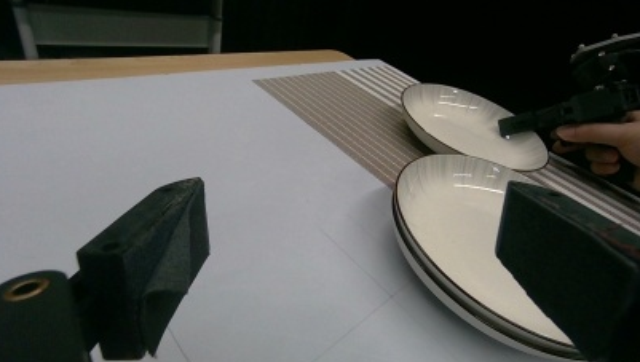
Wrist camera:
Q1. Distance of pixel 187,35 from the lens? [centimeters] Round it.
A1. 158 cm.

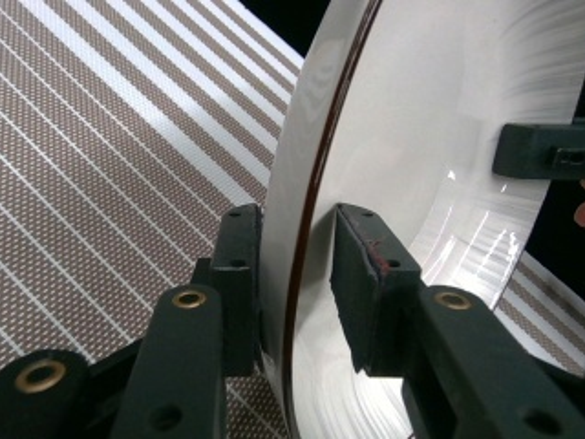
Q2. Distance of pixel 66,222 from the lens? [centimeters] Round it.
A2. 14 cm.

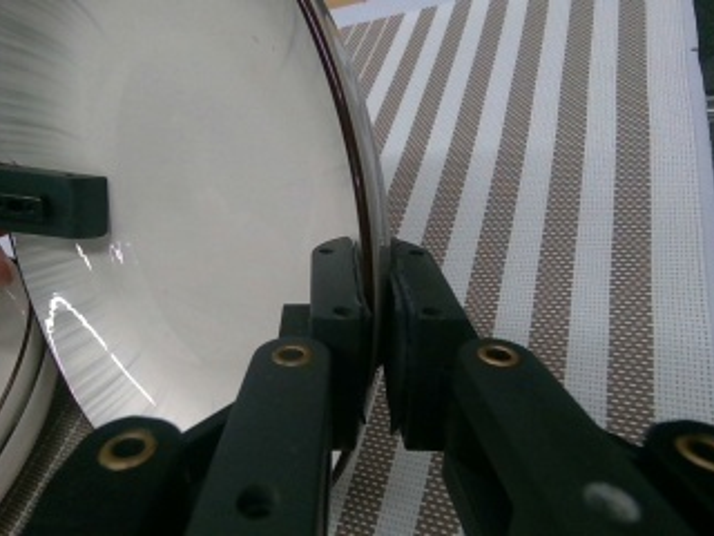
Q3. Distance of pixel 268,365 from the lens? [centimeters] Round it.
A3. 7 cm.

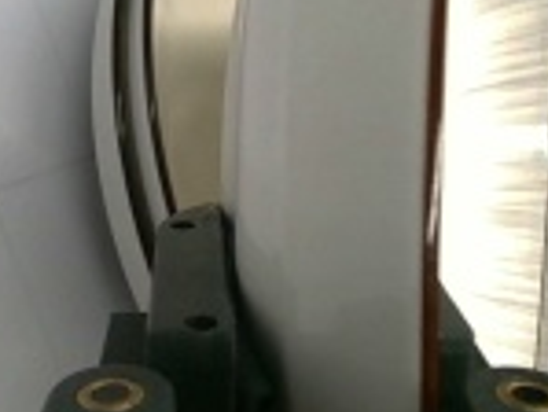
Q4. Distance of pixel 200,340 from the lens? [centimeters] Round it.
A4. 8 cm.

